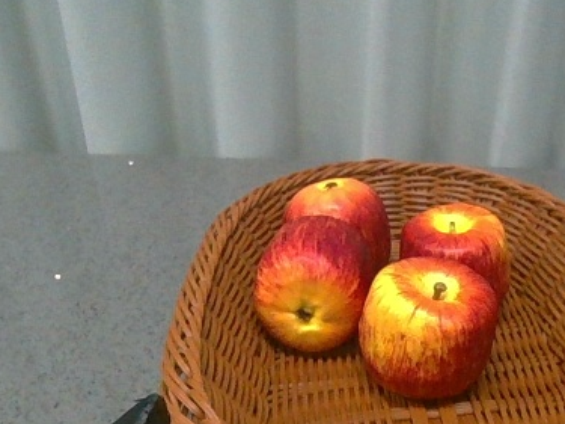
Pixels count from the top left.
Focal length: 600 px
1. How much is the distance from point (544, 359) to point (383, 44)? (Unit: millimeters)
398 millimeters.
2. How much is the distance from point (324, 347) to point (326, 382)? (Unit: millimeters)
21 millimeters.
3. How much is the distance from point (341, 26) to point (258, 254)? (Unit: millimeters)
348 millimeters.
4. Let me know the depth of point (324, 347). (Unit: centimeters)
32.6 centimeters.
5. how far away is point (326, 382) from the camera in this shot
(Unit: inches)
12.3 inches.
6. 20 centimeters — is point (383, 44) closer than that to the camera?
No.
